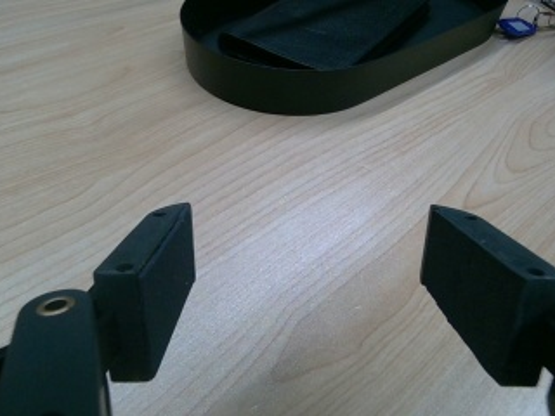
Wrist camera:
I want to know how far pixel [150, 278] is from the tray at [295, 89]. Measure in mm. Leave out the unit. -> 176
please estimate depth for the tray at [295, 89]
Measure in mm. Leave out the unit. -> 222
If you measured straight from pixel [346, 71] to pixel [172, 399] with a ruler, what would you get (mm)? Leave out the unit. -> 189
I'd like the distance from the camera to pixel [453, 106]. Measure in mm. Leave out the unit. -> 252
